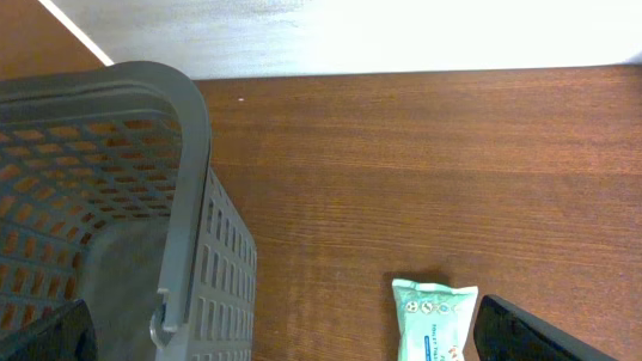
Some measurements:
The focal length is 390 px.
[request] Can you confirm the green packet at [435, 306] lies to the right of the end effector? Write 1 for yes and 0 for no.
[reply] 1
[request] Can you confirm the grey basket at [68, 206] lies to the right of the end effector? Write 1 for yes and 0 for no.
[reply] 0
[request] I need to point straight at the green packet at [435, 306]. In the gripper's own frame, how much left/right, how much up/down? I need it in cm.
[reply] It's 15.2 centimeters to the right and 21.6 centimeters down in the gripper's frame.
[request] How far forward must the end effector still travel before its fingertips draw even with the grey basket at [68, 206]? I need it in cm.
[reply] Looks like 33.0 centimeters.
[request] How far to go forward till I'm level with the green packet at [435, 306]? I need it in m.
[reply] The green packet at [435, 306]: 0.230 meters.
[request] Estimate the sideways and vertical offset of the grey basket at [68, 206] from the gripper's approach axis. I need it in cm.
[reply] The sideways and vertical offset from the gripper's axis to the grey basket at [68, 206] is 26.2 centimeters to the left and 15.6 centimeters down.
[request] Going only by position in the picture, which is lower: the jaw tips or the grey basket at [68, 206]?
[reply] The jaw tips are lower in the picture.
